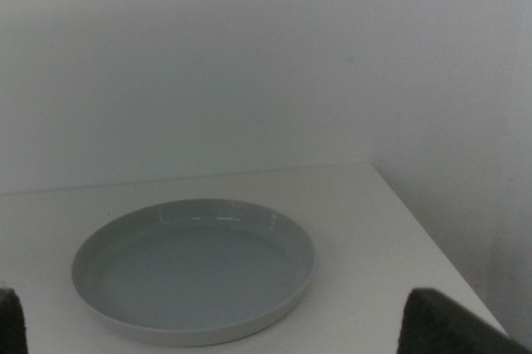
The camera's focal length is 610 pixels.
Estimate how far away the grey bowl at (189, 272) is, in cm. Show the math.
Actual span ≈ 18.1 cm
Edge pixels: (72, 272), (310, 272)
Span in the image = 310 − 72 = 238 px
Distance = focal length × actual span / span in the image = 610 × 18.1 / 238 = 46.4 cm
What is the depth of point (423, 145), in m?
0.661
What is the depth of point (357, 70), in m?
0.624
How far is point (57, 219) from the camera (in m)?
0.589
